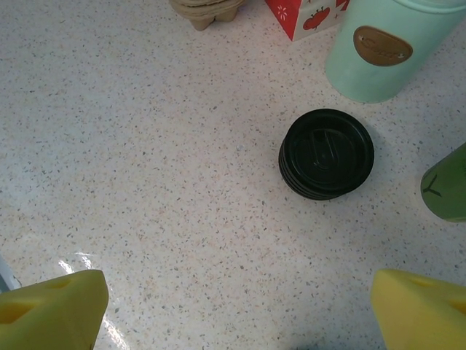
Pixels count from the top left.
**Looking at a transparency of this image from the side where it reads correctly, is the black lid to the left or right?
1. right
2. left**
1

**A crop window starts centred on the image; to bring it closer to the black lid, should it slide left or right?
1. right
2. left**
1

